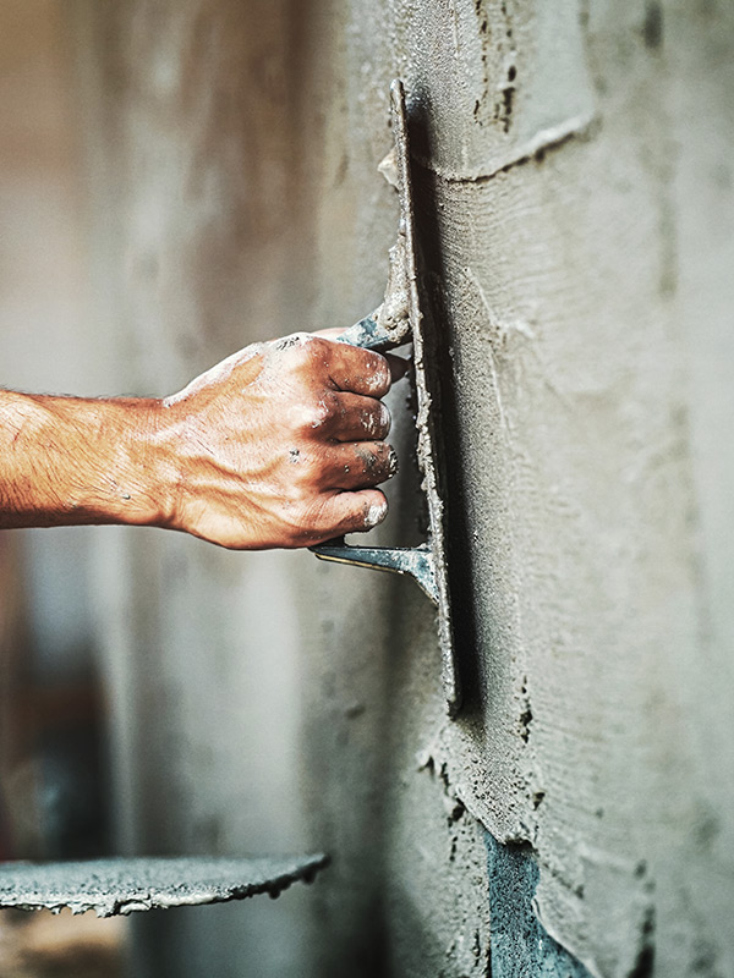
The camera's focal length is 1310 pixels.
Q: What's the z-distance of the plastering trowel located at <430, 448> from the camera (centimetres)? Return JSON.
A: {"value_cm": 55.2}
Q: how long is the plastering trowel located at <430, 448> actually, not in the image
Measure in centimetres. Return JSON.
A: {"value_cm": 27.0}
